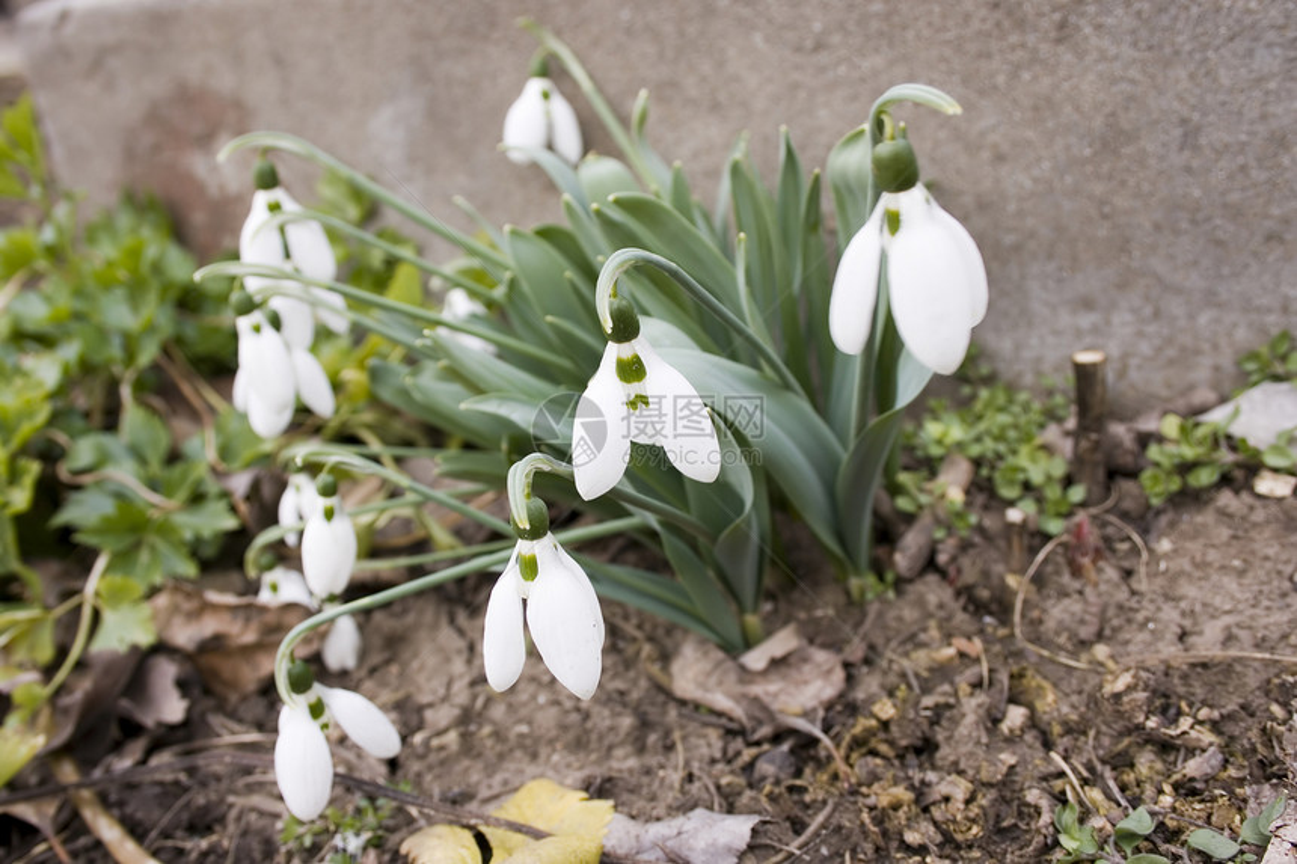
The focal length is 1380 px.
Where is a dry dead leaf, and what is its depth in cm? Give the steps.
Location: (757, 689)
Opposite edges: (671, 679), (845, 685)
Apparent size = sqrt((845 - 671)^2 + (685 - 679)^2) = 174 px
Real size ≈ 3.1 cm
Depth = focal length * real size / apparent size = 1380 * 3.1 / 174 = 24.6 cm
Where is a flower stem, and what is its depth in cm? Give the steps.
Location: (423, 585)
Opposite edges: (275, 655), (637, 516)
Apparent size = sqrt((637 - 275)^2 + (655 - 516)^2) = 388 px
Real size ≈ 6.2 cm
Depth = focal length * real size / apparent size = 1380 * 6.2 / 388 = 22.1 cm
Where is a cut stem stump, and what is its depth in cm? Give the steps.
Location: (1091, 424)
Opposite edges: (1091, 350), (1092, 505)
Apparent size = sqrt((1092 - 1091)^2 + (505 - 350)^2) = 155 px
Real size ≈ 2.9 cm
Depth = focal length * real size / apparent size = 1380 * 2.9 / 155 = 25.8 cm
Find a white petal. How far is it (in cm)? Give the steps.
Location: (929, 291)
Opposite edges: (914, 207), (944, 374)
Apparent size = sqrt((944 - 914)^2 + (374 - 207)^2) = 170 px
Real size ≈ 2.2 cm
Depth = focal length * real size / apparent size = 1380 * 2.2 / 170 = 17.9 cm
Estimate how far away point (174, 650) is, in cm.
29.4
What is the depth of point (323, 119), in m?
0.37
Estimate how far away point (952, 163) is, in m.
0.27
